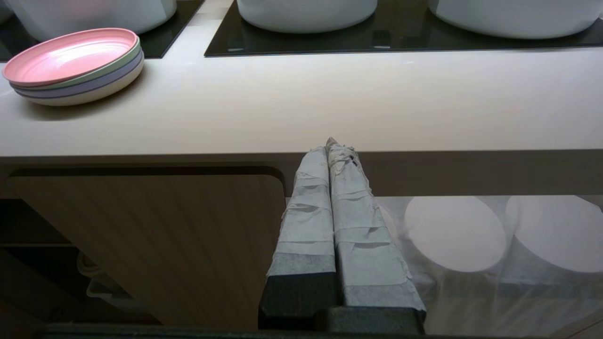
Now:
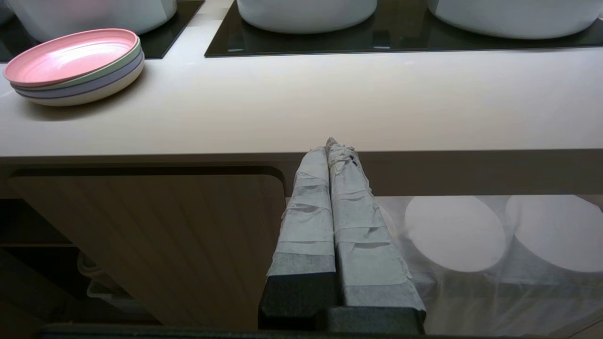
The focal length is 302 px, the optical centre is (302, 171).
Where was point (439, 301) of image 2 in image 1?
[439, 301]
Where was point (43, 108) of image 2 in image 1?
[42, 108]
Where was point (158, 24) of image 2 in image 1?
[157, 23]
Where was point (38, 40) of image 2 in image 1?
[38, 40]
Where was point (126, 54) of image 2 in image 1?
[126, 54]
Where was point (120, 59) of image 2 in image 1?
[119, 58]
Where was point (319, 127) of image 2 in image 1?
[319, 127]
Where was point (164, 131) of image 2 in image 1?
[163, 131]
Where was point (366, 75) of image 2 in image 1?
[366, 75]
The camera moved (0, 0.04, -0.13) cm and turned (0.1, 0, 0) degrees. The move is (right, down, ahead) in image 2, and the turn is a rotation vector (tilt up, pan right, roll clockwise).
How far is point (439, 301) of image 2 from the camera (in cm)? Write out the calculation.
Match in image 1: (439, 301)
Lens distortion: small
Without the rotation = (439, 301) rotated by (-0.1, 0, 0) degrees = (439, 302)
Shift in y = 302 − 301 = 1 px, too small to triangulate
Depth by eye ≈ 70.6 cm
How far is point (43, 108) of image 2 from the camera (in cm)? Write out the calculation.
Match in image 1: (42, 108)
Lens distortion: small
Without the rotation = (42, 108) rotated by (-0.1, 0, 0) degrees = (42, 109)
Shift in x = 42 − 43 = -1 px, too small to triangulate
Depth by eye ≈ 45.7 cm
